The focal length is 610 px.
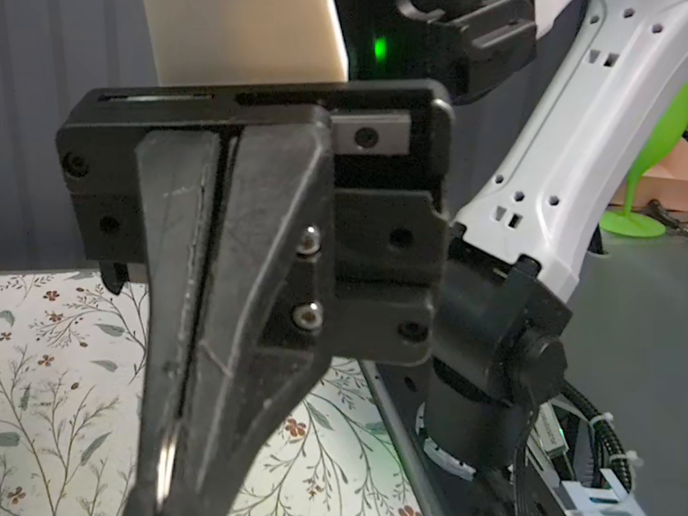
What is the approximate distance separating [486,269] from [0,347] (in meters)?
0.399

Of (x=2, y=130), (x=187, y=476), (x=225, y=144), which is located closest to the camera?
(x=187, y=476)

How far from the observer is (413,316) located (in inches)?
6.81

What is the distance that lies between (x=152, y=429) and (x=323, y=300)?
0.208 ft

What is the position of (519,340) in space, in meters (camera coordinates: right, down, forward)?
(0.092, 0.041, 0.406)

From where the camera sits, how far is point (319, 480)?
456 millimetres

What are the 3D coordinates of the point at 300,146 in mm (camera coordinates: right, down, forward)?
(-10, -23, 139)

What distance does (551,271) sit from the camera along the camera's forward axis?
0.403m

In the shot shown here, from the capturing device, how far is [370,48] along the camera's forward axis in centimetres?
25.0

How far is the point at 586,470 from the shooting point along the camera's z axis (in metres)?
0.510

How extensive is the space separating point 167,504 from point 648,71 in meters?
0.388

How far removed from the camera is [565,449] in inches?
20.58

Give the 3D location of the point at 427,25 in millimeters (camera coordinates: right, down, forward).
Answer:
(29, -81, 237)

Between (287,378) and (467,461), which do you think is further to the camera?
(467,461)

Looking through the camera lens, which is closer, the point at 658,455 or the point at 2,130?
the point at 658,455

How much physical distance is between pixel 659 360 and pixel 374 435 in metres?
0.264

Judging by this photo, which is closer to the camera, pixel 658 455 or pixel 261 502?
pixel 261 502

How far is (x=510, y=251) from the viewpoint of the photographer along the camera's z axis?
0.404 metres

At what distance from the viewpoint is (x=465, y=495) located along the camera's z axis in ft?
1.515

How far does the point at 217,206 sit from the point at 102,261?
6.8 cm

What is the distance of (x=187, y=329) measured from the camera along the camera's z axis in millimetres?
116

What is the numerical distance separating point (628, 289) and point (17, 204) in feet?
2.085

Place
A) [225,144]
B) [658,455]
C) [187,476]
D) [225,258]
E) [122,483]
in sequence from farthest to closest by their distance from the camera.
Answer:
1. [658,455]
2. [122,483]
3. [225,144]
4. [225,258]
5. [187,476]
